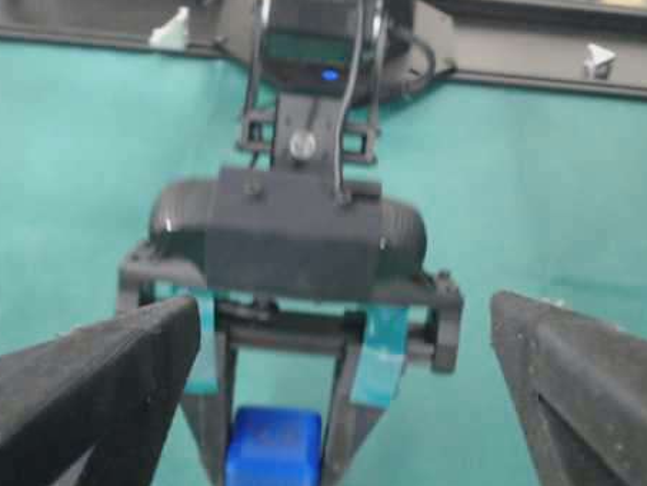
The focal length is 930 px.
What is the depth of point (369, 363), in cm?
33.2
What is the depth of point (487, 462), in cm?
46.8
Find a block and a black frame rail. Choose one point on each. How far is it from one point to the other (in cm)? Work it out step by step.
Block: at (273, 462), depth ≈ 35.5 cm
Black frame rail: at (596, 43), depth ≈ 82.7 cm
Gap across the image ≈ 36.8 cm
Depth gap = 82.7 - 35.5 = 47.2 cm
Distance = √(gap across the image² + depth gap²) = √(36.8² + 47.2²) = 59.9 cm
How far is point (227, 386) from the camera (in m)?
0.340
